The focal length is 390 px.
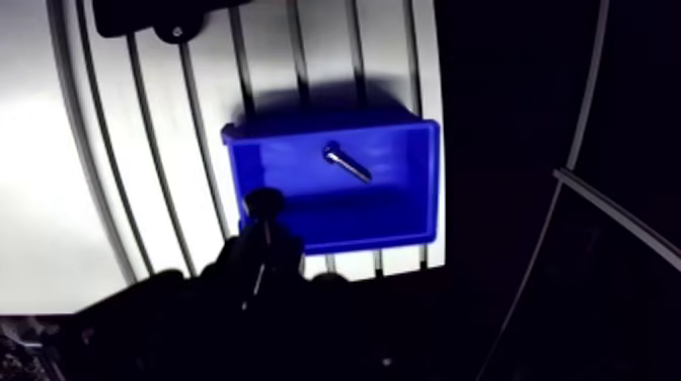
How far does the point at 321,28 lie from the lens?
0.310 m

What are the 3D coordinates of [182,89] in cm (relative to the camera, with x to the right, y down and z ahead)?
(-13.8, -10.0, 32.0)

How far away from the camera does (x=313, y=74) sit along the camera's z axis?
326 mm

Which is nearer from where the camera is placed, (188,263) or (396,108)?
(396,108)

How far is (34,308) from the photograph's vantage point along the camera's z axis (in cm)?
38.9

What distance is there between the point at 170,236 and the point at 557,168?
1.509 m

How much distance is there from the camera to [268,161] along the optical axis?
0.352 m

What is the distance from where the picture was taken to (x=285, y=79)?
32.6 centimetres

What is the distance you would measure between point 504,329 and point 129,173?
1.877 m

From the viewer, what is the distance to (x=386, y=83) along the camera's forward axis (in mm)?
334

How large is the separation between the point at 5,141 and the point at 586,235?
78.81 inches

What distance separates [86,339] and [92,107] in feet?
0.997

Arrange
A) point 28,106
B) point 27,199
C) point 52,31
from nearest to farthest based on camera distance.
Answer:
point 52,31, point 28,106, point 27,199

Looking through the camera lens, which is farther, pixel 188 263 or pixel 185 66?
pixel 188 263

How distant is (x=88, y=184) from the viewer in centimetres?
33.6

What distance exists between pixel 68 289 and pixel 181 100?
277 millimetres

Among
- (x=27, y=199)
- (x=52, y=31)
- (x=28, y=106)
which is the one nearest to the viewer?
(x=52, y=31)

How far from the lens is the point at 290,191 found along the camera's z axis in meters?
0.366

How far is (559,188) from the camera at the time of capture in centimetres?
145.1

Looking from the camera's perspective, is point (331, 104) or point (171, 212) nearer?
point (331, 104)

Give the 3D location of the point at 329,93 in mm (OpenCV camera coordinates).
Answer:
(-6, -95, 335)

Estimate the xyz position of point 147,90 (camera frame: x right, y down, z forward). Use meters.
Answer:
(-0.173, -0.101, 0.316)

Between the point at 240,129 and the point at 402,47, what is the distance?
0.158 m
